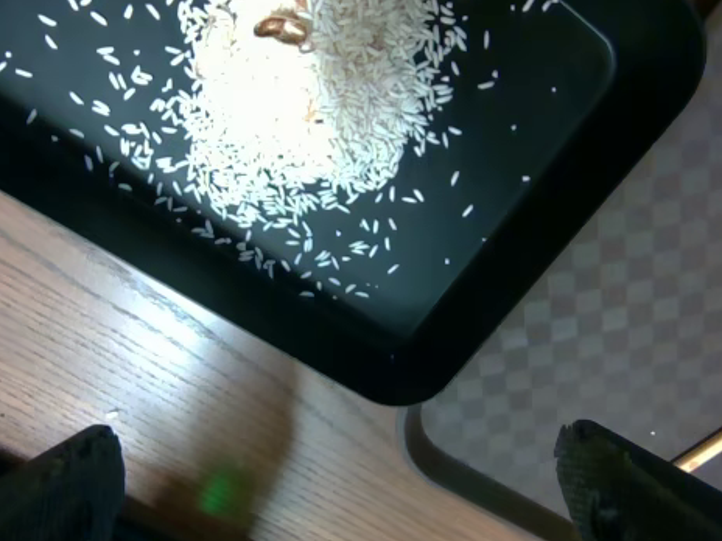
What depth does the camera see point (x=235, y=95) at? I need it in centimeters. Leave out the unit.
20.6
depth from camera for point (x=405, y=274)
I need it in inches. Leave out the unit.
9.5
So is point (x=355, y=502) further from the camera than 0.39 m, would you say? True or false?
False
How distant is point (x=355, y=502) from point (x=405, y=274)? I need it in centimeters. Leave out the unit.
14.4
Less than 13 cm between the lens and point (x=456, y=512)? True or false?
False
